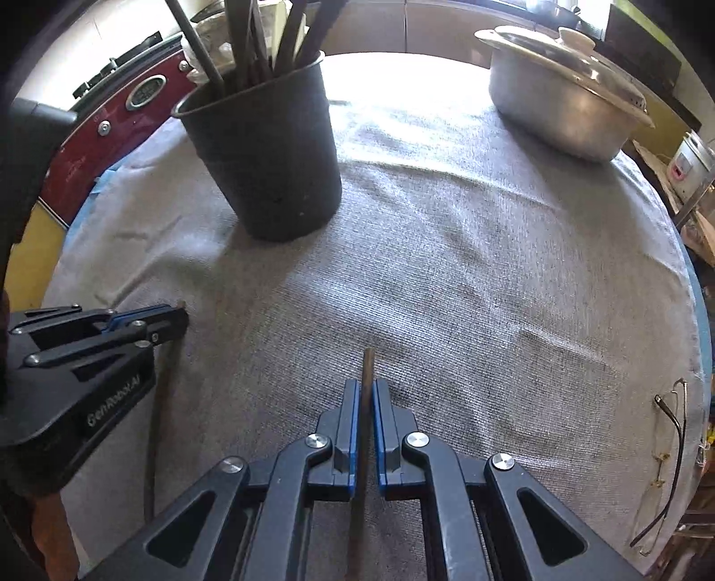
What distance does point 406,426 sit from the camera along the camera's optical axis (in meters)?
0.087

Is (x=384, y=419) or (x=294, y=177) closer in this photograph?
(x=384, y=419)

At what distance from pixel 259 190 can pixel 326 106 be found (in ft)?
0.191

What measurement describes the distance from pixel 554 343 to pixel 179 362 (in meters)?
0.224

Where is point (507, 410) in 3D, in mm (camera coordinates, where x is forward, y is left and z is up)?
(119, -73, -49)

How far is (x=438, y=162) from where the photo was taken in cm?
18.7

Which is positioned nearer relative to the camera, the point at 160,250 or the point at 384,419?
the point at 384,419

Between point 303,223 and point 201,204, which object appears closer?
point 303,223

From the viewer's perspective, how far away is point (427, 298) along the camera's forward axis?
14.5 centimetres

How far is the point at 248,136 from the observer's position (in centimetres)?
9.3

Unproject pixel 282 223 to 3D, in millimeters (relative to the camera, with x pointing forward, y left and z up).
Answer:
(151, 47, 54)

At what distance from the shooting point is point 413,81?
26.2cm

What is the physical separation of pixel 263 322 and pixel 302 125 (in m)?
0.106

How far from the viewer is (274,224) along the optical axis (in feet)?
0.498

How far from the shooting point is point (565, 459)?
10.3 centimetres

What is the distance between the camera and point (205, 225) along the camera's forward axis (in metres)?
0.182

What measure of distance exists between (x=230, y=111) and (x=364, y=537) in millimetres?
200
